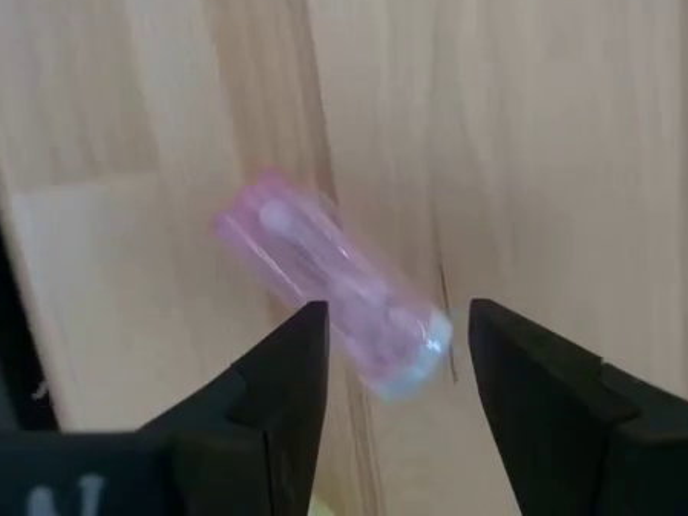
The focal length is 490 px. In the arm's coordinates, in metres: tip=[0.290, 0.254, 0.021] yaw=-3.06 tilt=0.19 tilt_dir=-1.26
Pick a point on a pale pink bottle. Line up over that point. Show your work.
Pale pink bottle: pixel (324, 277)
Spot straight below the gripper: (395, 295)
Gap right in the image ~ -0.019 m
Gap up in the image ~ 0.005 m
Image right, in the arm's axes = (cos(yaw), sin(yaw)) = (cos(-3.06), sin(-3.06)) = (-0.997, -0.082)
Image up, in the arm's axes = (-sin(yaw), cos(yaw)) = (0.082, -0.997)
Move = gap right * image right + gap up * image up = -0.019 * (-0.997, -0.082) + 0.005 * (0.082, -0.997) = (0.019, -0.003) m
Target = tip + move = (0.290, 0.254) + (0.019, -0.003) = (0.309, 0.251) m
Length of the move = sqrt(0.019**2 + (-0.003)**2) = 0.019 m
Lined up before the move (within 0.02 m)? 0.019 < 0.02, so yes
